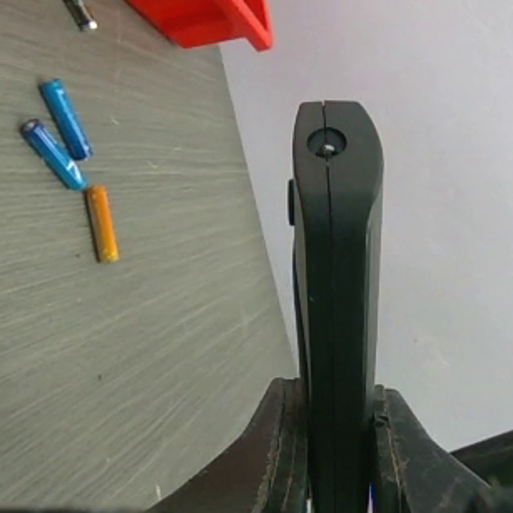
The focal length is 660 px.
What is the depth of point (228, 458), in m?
0.097
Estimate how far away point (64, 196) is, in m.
0.345
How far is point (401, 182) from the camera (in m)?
0.720
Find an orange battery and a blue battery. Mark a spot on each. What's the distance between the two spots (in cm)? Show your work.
Orange battery: pixel (97, 204), depth: about 36.3 cm
Blue battery: pixel (54, 92), depth: about 34.1 cm
Difference across the image: about 5.7 cm
Depth difference = 36.3 - 34.1 = 2.2 cm
Straight-line distance = sqrt(difference across the image^2 + depth difference^2) = sqrt(5.7^2 + 2.2^2) = 6.1 cm
